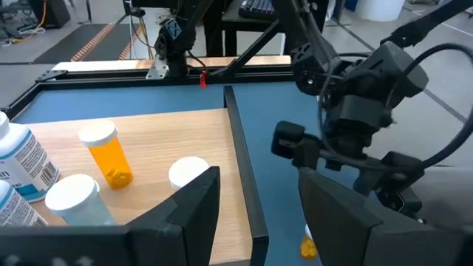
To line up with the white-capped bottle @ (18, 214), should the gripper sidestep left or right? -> left
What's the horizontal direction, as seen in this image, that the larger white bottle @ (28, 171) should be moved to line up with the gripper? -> right
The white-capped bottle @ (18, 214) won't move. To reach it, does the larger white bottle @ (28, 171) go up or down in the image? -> down
